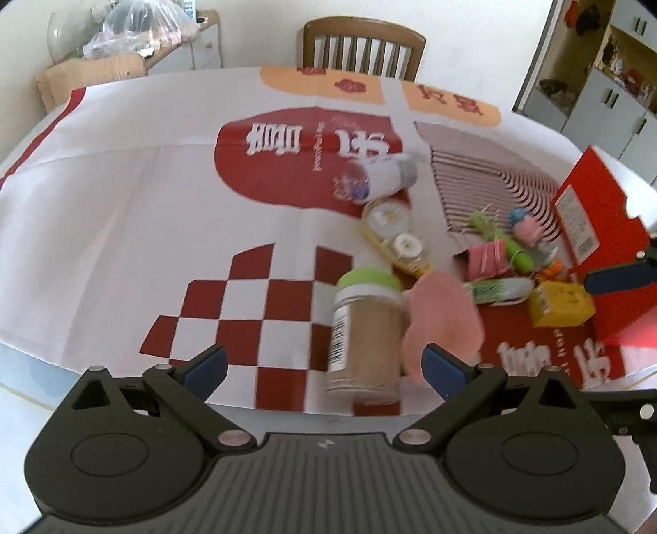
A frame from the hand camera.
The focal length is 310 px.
Please tell me whether the pink heart-shaped box @ (x=442, y=324) or the wooden chair @ (x=365, y=28) is farther from the camera.
1. the pink heart-shaped box
2. the wooden chair
2

What's the camera's distance to pixel (x=347, y=110)?
1. 39.8 cm
2. 19.1 cm
3. 172.5 cm
4. 82.9 cm
1

I need to know which of pixel (x=438, y=162) and the yellow box @ (x=560, y=306) is farther from the camera.
1. pixel (x=438, y=162)
2. the yellow box @ (x=560, y=306)
1

What's the range from the camera to pixel (x=473, y=87)?
1. 103.7 cm
2. 182.0 cm
1

Would pixel (x=586, y=255) be farther from the viewpoint than pixel (x=300, y=99)?
1. No
2. Yes
1

How far is the yellow box @ (x=560, y=306) to the pink heart-shaped box @ (x=442, y=324)?
1. 13.2 cm
2. 6.6 cm
3. 9.3 cm
1

Judging from the image, how far is pixel (x=438, y=162) from the wooden chair @ (x=365, y=28)?
1. 55.8 cm
2. 90.1 cm
3. 145.5 cm
2

Work out how far pixel (x=360, y=201) is from the camera's viewpoint.
1. 56.3 cm
2. 27.3 cm
2

